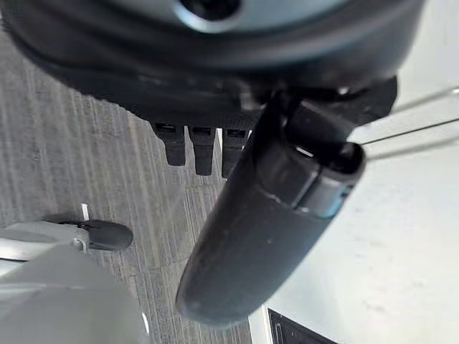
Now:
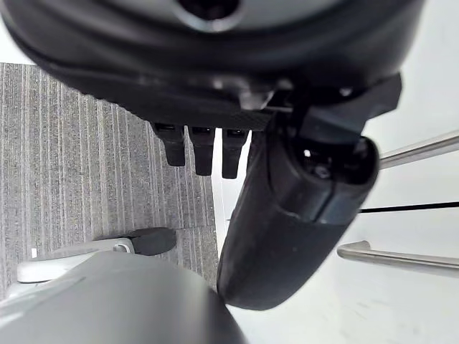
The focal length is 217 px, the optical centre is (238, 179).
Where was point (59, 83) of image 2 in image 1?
hidden
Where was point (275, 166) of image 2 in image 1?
on the gripper
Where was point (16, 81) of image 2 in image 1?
hidden
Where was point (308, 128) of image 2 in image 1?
on the gripper
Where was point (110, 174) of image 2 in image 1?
[138, 137]
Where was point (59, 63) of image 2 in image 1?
on the gripper
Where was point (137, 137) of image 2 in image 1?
hidden
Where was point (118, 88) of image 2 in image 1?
on the gripper
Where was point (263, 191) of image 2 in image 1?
on the gripper
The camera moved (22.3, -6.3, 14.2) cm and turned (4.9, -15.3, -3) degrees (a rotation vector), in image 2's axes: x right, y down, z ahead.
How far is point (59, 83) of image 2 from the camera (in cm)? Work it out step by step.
In image 1: hidden, so can't triangulate
Depth by eye ≈ 54.9 cm
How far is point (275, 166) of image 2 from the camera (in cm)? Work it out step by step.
In image 1: it moves with the camera, so can't triangulate
Depth by eye ≈ 5.5 cm
